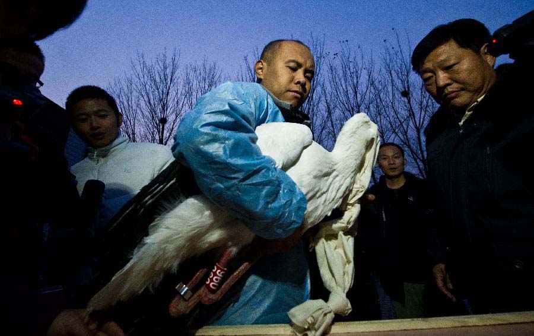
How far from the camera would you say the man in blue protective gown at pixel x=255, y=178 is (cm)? 97.6
